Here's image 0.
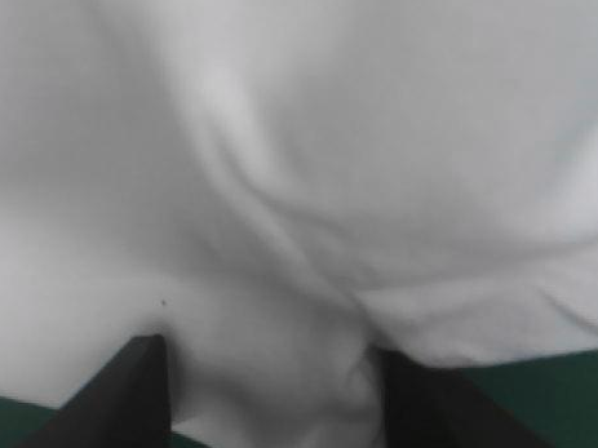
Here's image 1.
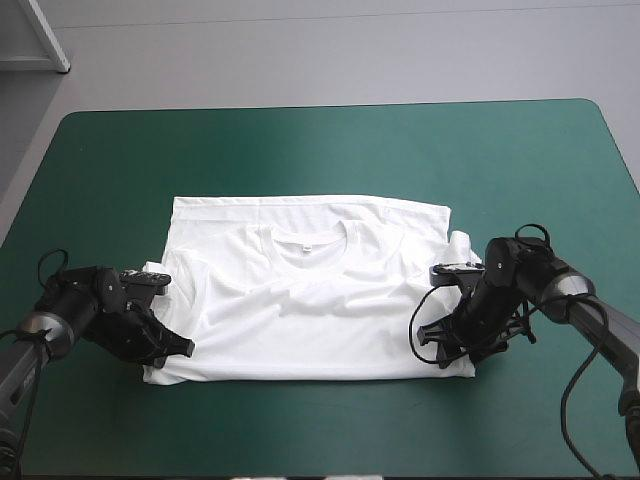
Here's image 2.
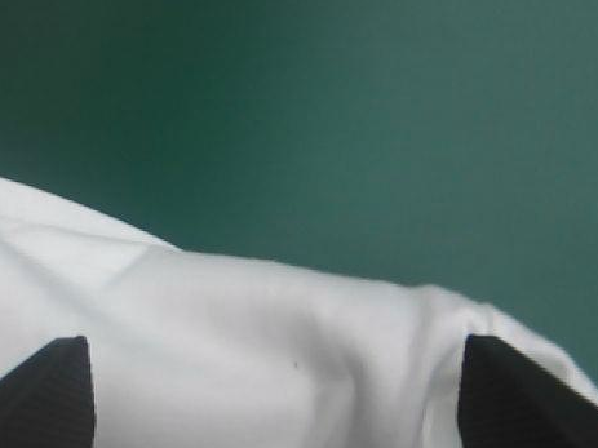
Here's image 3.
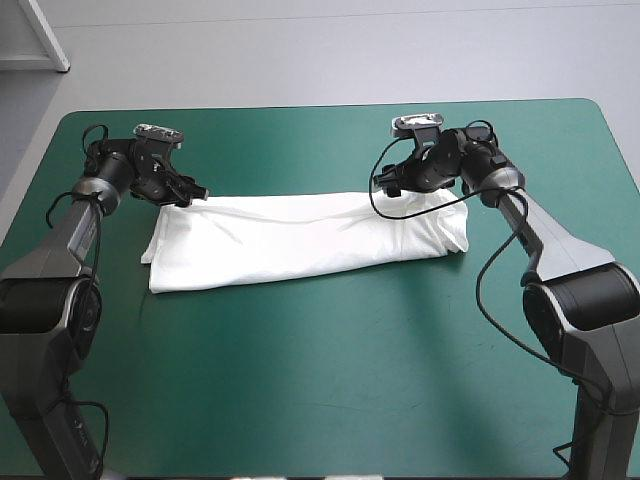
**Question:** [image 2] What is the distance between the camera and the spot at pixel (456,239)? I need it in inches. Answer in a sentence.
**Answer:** Seen from the camera, the spot at pixel (456,239) lies at a depth of 7.5 inches.

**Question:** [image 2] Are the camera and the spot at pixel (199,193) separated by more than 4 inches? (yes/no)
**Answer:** yes

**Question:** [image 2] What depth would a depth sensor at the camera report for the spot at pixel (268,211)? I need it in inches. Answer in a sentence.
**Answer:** In camera coordinates, the spot at pixel (268,211) has a depth of 7.8 inches.

